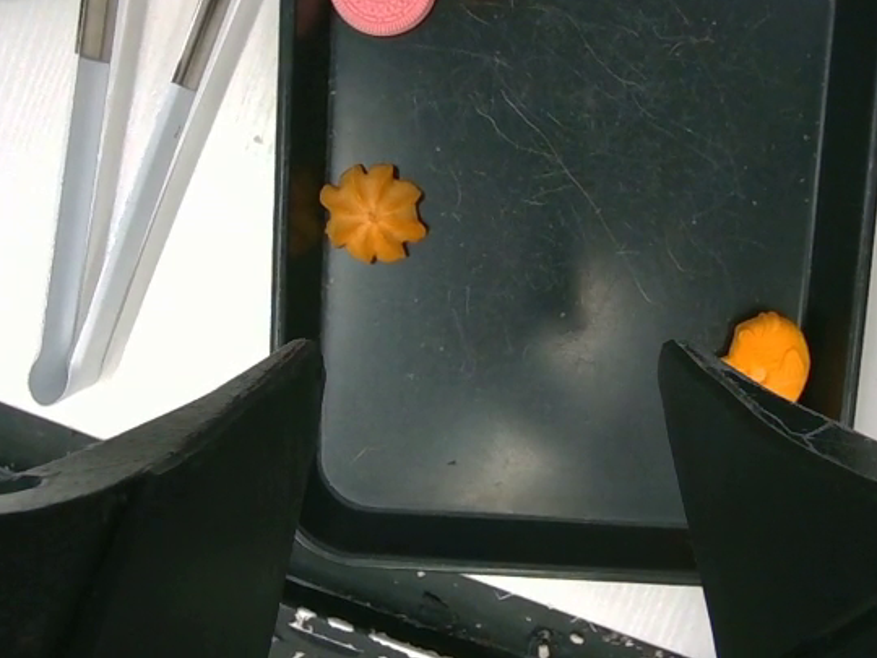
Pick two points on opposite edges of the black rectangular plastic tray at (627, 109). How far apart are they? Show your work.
True size ≈ 23.8 cm
Edges: (279, 217), (870, 233)
Size in pixels = √((870 - 279)² + (233 - 217)²) = 591 px
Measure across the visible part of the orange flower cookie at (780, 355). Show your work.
True size ≈ 3.4 cm
Edges: (735, 329), (808, 371)
Size in pixels = √((808 - 735)² + (371 - 329)²) = 84 px
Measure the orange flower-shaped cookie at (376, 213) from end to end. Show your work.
True size ≈ 3.8 cm
Edges: (328, 220), (416, 208)
Size in pixels = √((416 - 328)² + (220 - 208)²) = 89 px
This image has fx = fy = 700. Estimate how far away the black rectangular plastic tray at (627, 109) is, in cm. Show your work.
Distance = focal length × true size / size in pixels = 700 × 23.8 / 591 = 28.2 cm
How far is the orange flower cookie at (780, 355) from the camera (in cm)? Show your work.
Distance = focal length × true size / size in pixels = 700 × 3.4 / 84 = 28.3 cm
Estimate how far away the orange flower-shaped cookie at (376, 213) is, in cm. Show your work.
Distance = focal length × true size / size in pixels = 700 × 3.8 / 89 = 29.9 cm
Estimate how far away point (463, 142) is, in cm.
30.0
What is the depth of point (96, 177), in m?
0.30
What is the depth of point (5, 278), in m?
0.31
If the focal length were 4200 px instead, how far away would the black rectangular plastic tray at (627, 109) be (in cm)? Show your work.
Distance = focal length × true size / size in pixels = 4200 × 23.8 / 591 = 169.1 cm
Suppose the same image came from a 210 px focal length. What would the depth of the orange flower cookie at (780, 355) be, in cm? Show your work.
Distance = focal length × true size / size in pixels = 210 × 3.4 / 84 = 8.5 cm
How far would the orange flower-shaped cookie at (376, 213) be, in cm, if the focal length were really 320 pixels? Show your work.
Distance = focal length × true size / size in pixels = 320 × 3.8 / 89 = 13.7 cm
